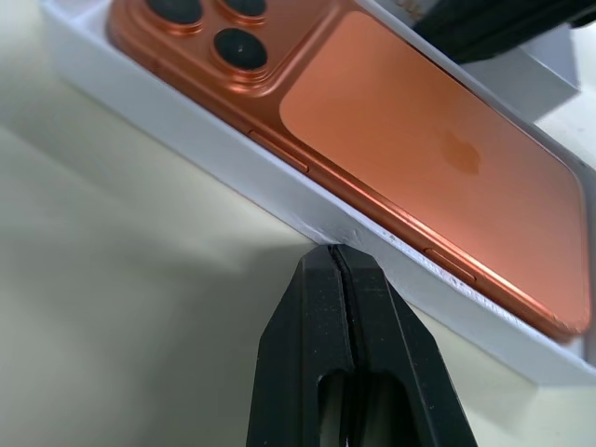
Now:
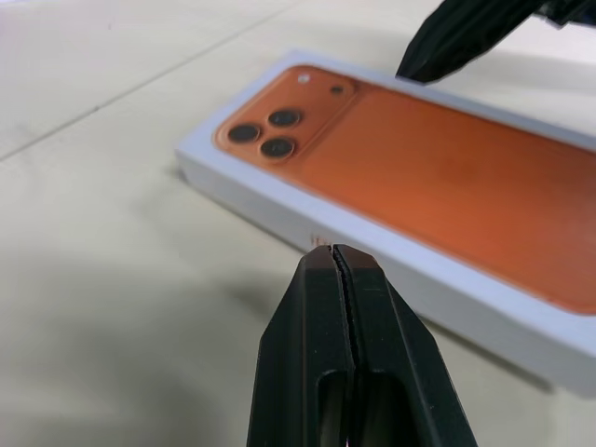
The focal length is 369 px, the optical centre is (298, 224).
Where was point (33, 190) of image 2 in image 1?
out of view
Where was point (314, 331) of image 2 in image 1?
on the gripper
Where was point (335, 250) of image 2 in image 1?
on the gripper
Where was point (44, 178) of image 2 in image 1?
out of view
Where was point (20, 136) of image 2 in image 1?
out of view
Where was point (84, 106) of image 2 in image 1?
out of view
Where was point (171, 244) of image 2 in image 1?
out of view
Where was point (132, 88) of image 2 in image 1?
out of view
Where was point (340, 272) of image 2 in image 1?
on the gripper
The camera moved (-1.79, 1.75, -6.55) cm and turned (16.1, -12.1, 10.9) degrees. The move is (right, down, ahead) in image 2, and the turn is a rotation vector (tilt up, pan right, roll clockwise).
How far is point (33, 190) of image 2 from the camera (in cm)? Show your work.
Match in image 1: out of view, so can't triangulate
Depth ≈ 17.7 cm
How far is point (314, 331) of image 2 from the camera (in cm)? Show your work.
Match in image 1: it moves with the camera, so can't triangulate
Depth ≈ 6.2 cm
